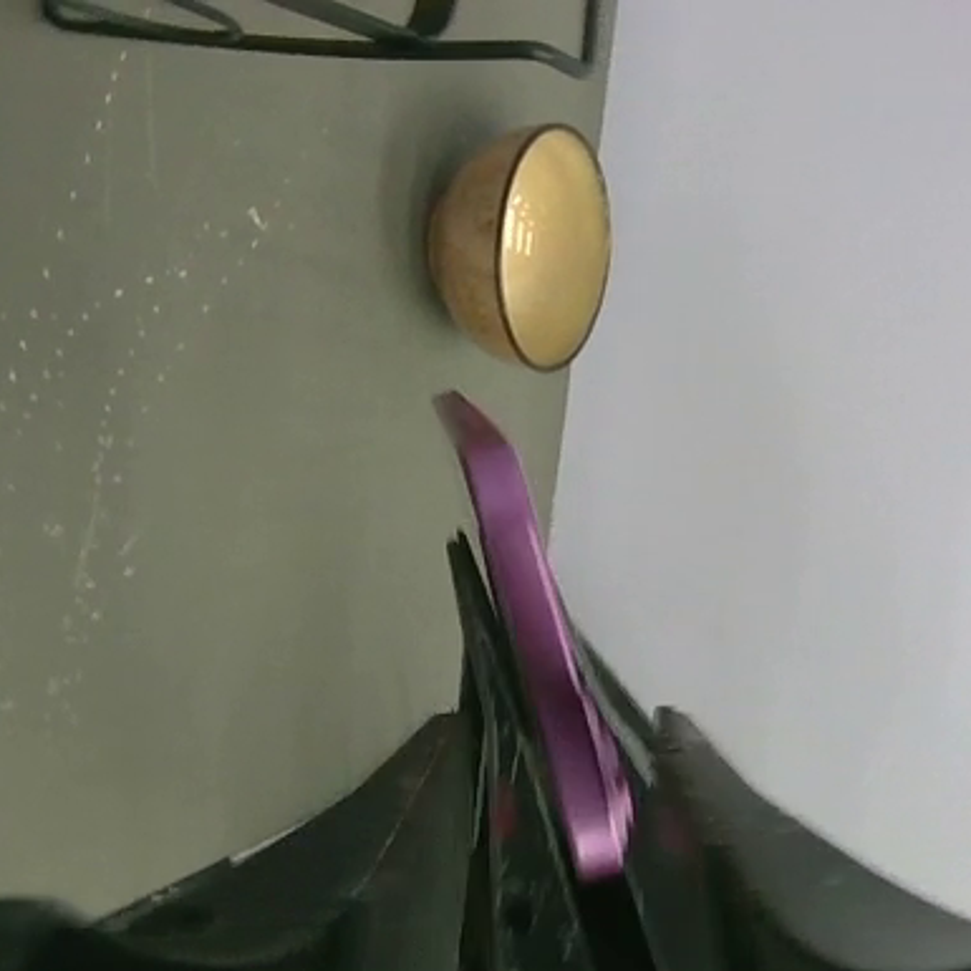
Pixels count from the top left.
| distance, fingertips to the purple phone | 0.3in. |
